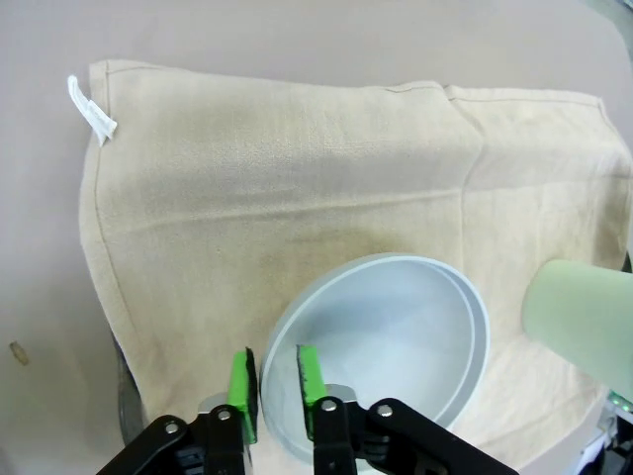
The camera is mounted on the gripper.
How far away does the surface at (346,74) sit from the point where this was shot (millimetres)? 181 millimetres.
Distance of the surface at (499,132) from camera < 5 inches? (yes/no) No.
